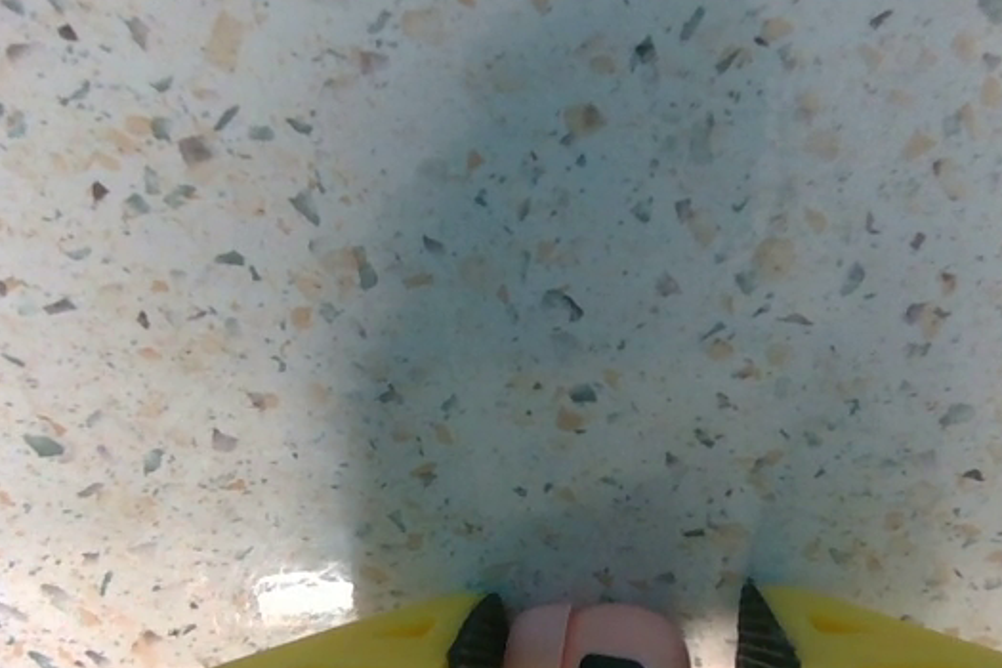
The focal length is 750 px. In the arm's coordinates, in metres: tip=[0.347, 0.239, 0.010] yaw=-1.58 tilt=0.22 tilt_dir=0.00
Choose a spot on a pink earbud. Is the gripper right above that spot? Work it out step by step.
Pink earbud: at (605, 667)
Where the gripper would land: (616, 623)
Offset right in the image: about -0.001 m
Offset up in the image: about 0.000 m
Image right, in the arm's axes = (cos(yaw), sin(yaw)) = (cos(-1.58), sin(-1.58)) = (-0.009, -1.000)
Image up, in the arm's axes = (-sin(yaw), cos(yaw)) = (1.000, -0.009)
Move = offset right * image right + offset up * image up = -0.001 * (-0.009, -1.000) + 0.000 * (1.000, -0.009) = (0.000, 0.001) m
New position = tip + move = (0.347, 0.239) + (0.000, 0.001) = (0.347, 0.240) m
Length of the move = sqrt(0.000^2 + 0.001^2) = 0.001 m
Lined up (within 0.02 m)? 0.001 < 0.02, so yes
